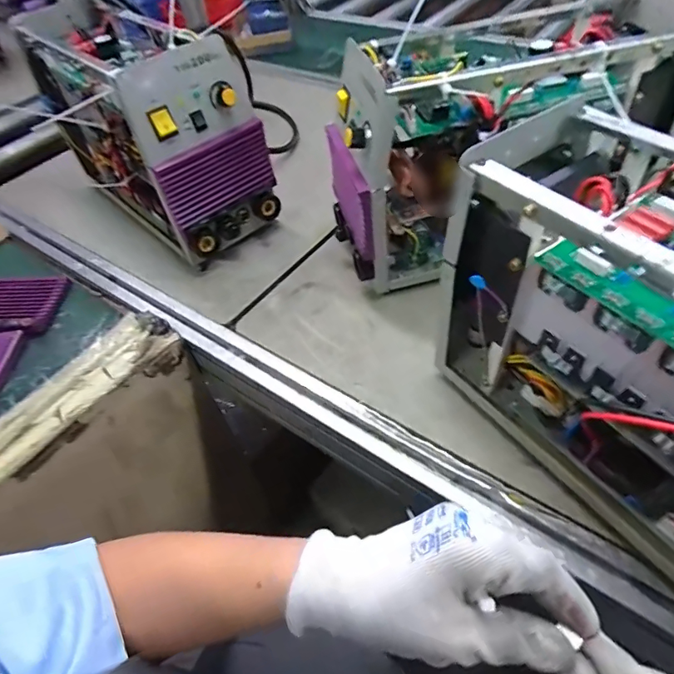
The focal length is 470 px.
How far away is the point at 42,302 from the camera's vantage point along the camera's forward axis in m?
0.61

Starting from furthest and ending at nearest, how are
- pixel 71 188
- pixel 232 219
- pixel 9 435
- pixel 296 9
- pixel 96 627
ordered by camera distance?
pixel 296 9
pixel 71 188
pixel 232 219
pixel 9 435
pixel 96 627

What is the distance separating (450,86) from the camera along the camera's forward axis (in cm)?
42.6

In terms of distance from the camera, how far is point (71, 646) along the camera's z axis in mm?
257

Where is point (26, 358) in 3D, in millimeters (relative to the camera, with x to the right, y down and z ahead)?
(-351, 24, 545)

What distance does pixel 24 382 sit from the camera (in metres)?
0.53

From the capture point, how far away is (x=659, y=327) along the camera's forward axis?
0.27m

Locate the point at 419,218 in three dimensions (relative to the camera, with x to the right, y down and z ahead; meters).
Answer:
(0.092, -0.131, 0.523)

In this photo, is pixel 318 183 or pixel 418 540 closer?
pixel 418 540

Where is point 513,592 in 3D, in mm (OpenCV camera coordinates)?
(84, 121, 219)

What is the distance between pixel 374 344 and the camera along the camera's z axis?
543 mm

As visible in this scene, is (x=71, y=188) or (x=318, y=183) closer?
(x=318, y=183)

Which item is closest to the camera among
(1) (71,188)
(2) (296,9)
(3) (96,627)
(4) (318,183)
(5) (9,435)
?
(3) (96,627)

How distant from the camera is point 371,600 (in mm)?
230

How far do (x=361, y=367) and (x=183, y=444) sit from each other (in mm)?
289

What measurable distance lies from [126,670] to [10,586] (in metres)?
0.08

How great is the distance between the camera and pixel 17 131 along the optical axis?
3.222 feet

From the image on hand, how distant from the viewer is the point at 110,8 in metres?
0.66

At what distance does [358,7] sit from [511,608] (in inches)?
63.04

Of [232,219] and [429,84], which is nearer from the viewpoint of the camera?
[429,84]

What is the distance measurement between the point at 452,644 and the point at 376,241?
0.39 m

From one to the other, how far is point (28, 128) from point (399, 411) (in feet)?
3.21

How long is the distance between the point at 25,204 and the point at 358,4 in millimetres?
1102
